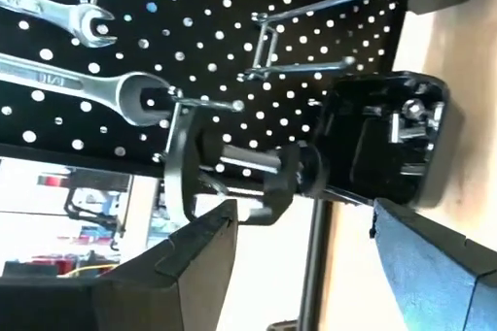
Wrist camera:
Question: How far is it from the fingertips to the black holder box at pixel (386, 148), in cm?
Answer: 18.5 cm away.

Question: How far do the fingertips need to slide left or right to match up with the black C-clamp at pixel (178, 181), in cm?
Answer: Should be 6.6 cm to the left.

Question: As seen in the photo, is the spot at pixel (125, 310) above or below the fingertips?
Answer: In the photo, the spot at pixel (125, 310) is below the fingertips.

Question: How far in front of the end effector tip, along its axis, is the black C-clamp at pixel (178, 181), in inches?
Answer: Roughly 2.3 in.

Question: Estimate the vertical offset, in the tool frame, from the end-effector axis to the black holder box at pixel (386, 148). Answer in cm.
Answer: Go 2.9 cm down.

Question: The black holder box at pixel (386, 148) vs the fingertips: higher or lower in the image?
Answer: The black holder box at pixel (386, 148) is higher in the image.

